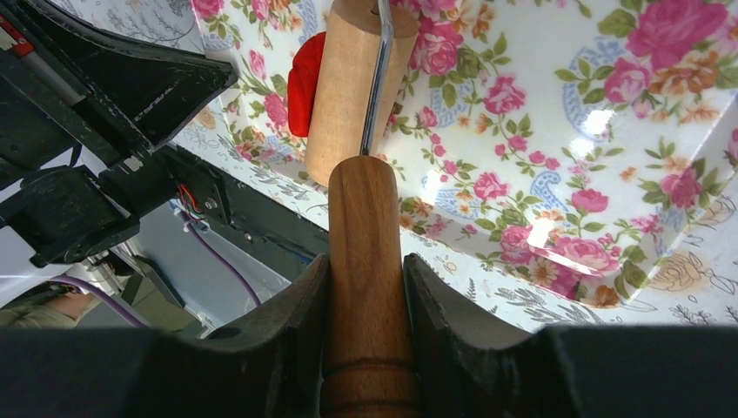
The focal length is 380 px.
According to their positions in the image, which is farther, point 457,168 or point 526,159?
point 457,168

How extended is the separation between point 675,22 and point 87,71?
275 millimetres

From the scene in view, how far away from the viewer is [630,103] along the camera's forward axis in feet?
0.491

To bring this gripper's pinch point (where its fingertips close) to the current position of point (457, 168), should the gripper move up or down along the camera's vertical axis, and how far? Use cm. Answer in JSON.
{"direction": "up", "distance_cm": 4.4}

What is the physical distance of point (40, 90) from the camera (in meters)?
0.186

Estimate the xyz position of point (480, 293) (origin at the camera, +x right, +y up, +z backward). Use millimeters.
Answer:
(79, -59, -275)

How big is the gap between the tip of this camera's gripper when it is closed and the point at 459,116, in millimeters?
94

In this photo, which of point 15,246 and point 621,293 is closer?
point 621,293

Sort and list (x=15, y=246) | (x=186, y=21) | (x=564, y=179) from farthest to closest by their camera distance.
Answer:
(x=15, y=246) > (x=186, y=21) > (x=564, y=179)

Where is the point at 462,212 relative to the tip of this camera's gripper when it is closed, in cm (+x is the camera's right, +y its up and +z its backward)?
(5.7, 1.9, -8.4)

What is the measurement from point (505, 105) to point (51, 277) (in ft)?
1.410

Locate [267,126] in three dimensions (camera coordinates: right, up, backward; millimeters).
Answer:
(-83, 68, -296)

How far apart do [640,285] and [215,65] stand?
291mm

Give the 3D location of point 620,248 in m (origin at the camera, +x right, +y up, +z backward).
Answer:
(0.126, -0.018, -0.189)

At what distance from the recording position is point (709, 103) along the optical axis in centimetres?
13.6

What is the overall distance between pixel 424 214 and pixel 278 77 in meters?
0.136

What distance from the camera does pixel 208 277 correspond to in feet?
2.059

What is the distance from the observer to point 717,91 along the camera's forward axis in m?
0.133

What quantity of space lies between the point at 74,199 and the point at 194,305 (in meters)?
0.520

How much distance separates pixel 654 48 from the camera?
0.445ft

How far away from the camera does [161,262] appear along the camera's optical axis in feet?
2.481

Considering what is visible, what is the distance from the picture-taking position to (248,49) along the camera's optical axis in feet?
0.841

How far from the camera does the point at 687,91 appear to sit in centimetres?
13.8

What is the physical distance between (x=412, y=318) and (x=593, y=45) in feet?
0.425

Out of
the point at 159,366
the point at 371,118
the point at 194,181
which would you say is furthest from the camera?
the point at 194,181

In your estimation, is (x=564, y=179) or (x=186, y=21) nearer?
(x=564, y=179)

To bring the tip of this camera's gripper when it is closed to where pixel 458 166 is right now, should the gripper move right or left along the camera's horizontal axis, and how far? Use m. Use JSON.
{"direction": "right", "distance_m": 0.050}
